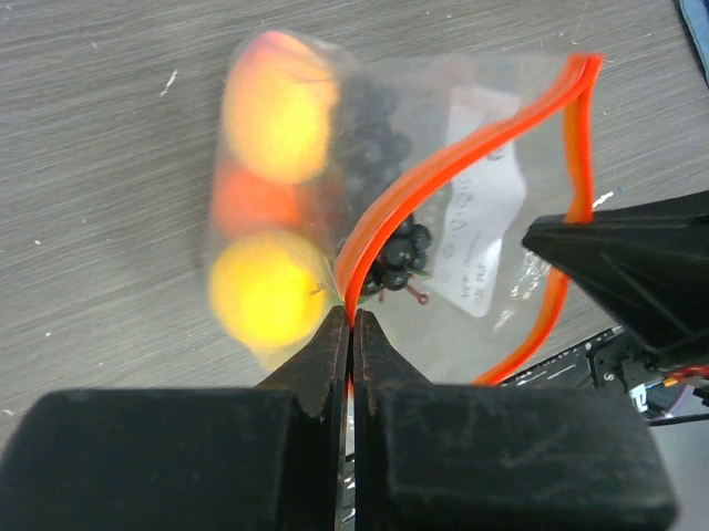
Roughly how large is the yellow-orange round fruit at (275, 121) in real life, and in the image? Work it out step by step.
Real span ~ 12.0 cm
Endpoints: (266, 177), (291, 36)
Span in pixels = sqrt((291 - 266)**2 + (177 - 36)**2) = 143 px
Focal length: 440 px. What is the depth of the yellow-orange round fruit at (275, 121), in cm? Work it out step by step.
Depth = focal length * real span / span in pixels = 440 * 12.0 / 143 = 36.9 cm
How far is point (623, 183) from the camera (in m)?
0.485
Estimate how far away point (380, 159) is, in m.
0.381
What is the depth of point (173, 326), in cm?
36.9
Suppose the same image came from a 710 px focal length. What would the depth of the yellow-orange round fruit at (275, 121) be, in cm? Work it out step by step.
Depth = focal length * real span / span in pixels = 710 * 12.0 / 143 = 59.6 cm
